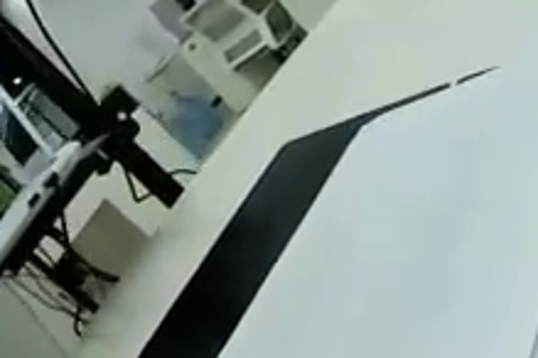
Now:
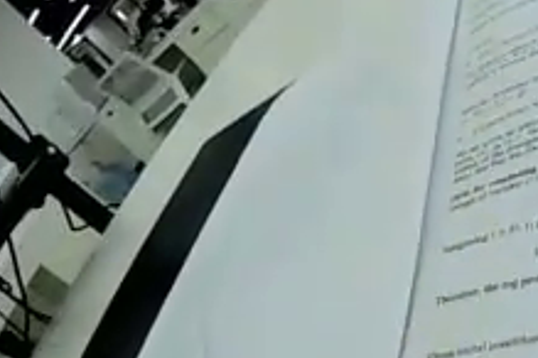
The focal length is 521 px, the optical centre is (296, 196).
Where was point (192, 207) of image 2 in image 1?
[263, 230]
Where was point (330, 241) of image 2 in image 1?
out of view
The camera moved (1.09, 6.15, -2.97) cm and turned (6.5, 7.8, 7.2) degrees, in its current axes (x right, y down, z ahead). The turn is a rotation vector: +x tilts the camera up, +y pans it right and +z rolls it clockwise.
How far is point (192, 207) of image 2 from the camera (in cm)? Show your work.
Match in image 1: (263, 230)
Lens distortion: small
Without the rotation = (263, 230) rotated by (-6.5, -7.8, -7.2) degrees = (198, 300)
Disparity in y = 300 − 207 = 93 px
Pixels from centre = 300 − 196 = 104 px
Depth = (focal length × move down − pixels from centre × move ahead) / disparity = (521 × 6.15 − 104 × (-2.97)) / 93 = (3204.15 − (-308.88)) / 93 = 3513.03 / 93 = 37.8 cm
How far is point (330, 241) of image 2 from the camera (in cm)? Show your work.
Match in image 1: out of view, so can't triangulate
Depth ≈ 19.1 cm
